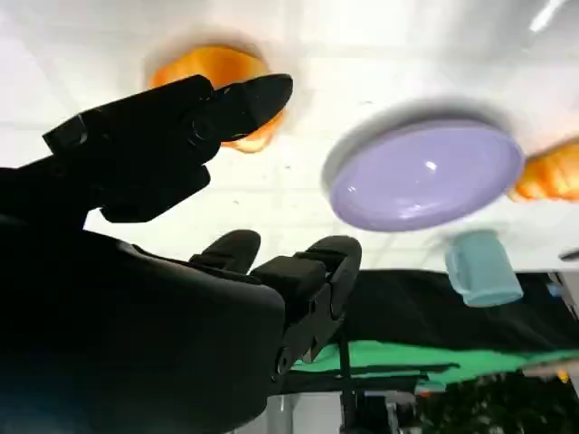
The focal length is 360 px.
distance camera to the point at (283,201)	0.424 m
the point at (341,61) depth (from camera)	0.267 m
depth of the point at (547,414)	3.194 m
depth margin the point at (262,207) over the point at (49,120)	0.138 m
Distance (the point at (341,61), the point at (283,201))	0.191 m
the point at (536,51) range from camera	0.268 m
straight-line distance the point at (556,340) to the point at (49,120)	1.248 m
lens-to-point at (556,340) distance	0.984 m
